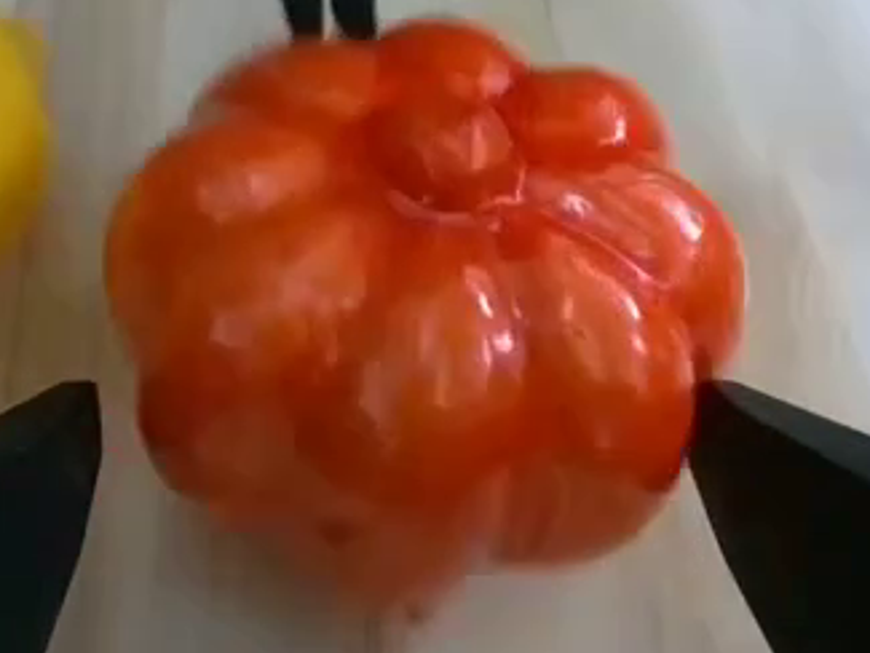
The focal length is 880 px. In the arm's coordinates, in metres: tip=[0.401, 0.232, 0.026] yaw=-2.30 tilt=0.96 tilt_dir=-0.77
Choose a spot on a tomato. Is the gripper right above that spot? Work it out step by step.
Tomato: at (418, 287)
Going straight down, the gripper lands at: (420, 432)
Error right in the image ≈ -0.003 m
Error up in the image ≈ 0.004 m
Image right, in the arm's axes = (cos(yaw), sin(yaw)) = (cos(-2.30), sin(-2.30)) = (-0.666, -0.746)
Image up, in the arm's axes = (-sin(yaw), cos(yaw)) = (0.746, -0.666)
Move = error right × image right + error up × image up = -0.003 × (-0.666, -0.746) + 0.004 × (0.746, -0.666) = (0.005, 0.000) m
New position = tip + move = (0.401, 0.232) + (0.005, 0.000) = (0.406, 0.232) m
Length of the move = √(0.005² + 0.000²) = 0.005 m
Lined up (within 0.02 m)? 0.005 < 0.02, so yes
